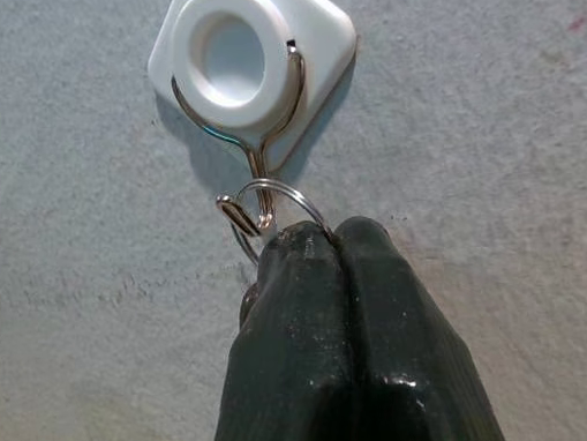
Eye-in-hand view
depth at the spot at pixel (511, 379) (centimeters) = 11
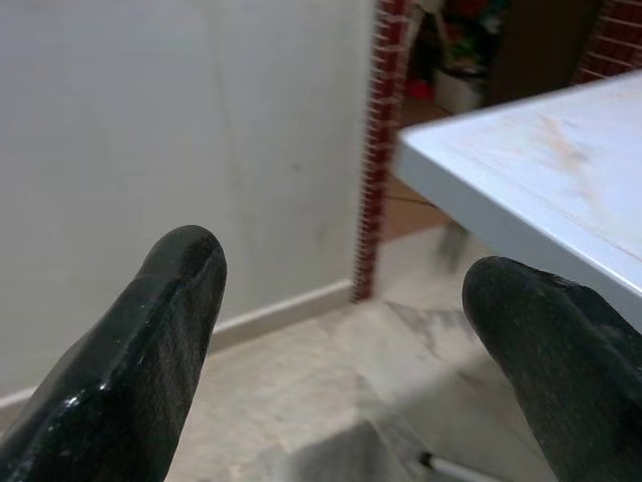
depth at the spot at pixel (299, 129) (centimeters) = 83
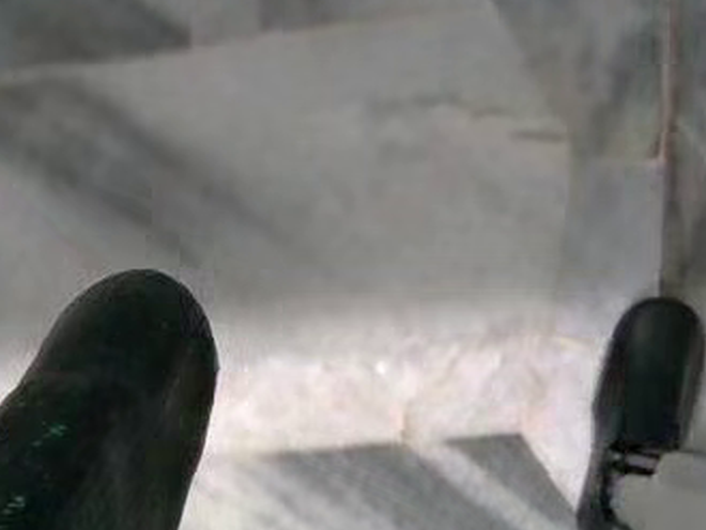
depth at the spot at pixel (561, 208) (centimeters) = 62
